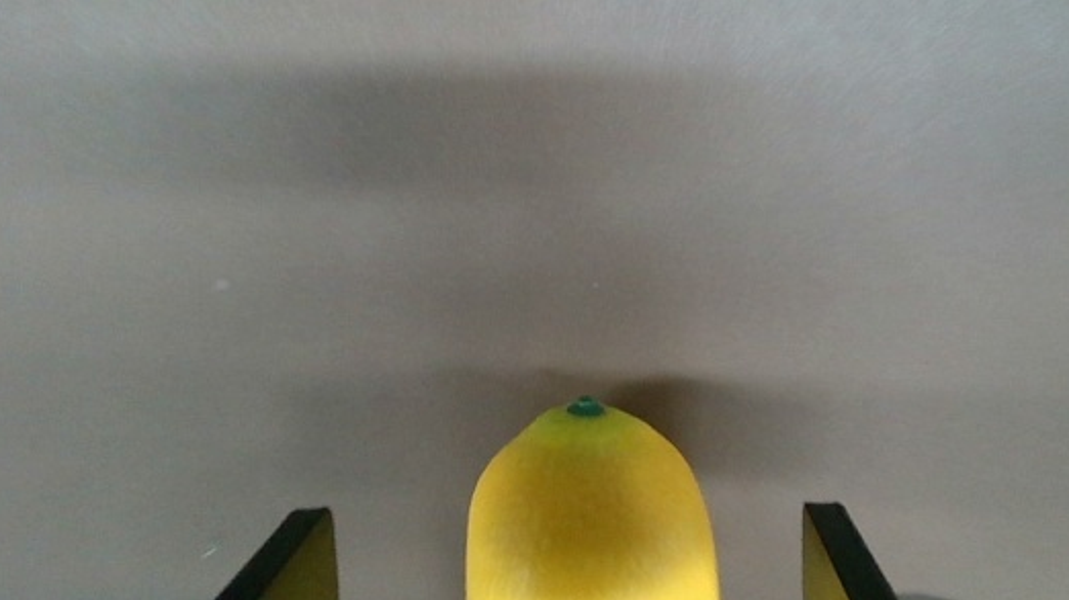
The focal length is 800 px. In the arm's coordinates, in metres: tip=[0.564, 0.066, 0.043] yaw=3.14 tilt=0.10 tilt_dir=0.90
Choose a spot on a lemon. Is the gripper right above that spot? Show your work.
Lemon: pixel (590, 553)
Where the gripper would land: (569, 518)
Gap right in the picture: about 0.005 m
Gap up in the picture: about -0.001 m
Picture right, in the arm's axes = (cos(yaw), sin(yaw)) = (cos(3.14), sin(3.14)) = (-1.000, 0.002)
Picture up, in the arm's axes = (-sin(yaw), cos(yaw)) = (-0.002, -1.000)
Move = gap right * picture right + gap up * picture up = 0.005 * (-1.000, 0.002) + (-0.001) * (-0.002, -1.000) = (-0.005, 0.001) m
Goal = tip + move = (0.564, 0.066) + (-0.005, 0.001) = (0.559, 0.067) m
Distance to move = sqrt((-0.005)^2 + 0.001^2) = 0.005 m
Lined up (within 0.02 m)? 0.005 < 0.02, so yes
